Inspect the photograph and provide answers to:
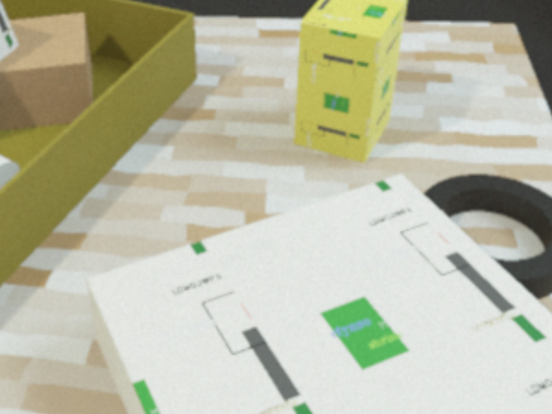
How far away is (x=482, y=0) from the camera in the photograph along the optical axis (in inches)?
96.45

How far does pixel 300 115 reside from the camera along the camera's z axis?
0.67 metres

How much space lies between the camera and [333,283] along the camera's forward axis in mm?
488

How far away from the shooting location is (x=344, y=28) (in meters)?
0.60

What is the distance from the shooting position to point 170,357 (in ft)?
1.44

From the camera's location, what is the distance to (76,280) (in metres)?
0.56

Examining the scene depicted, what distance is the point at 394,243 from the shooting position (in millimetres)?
518

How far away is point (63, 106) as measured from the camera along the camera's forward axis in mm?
692

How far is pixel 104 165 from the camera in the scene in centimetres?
64.7
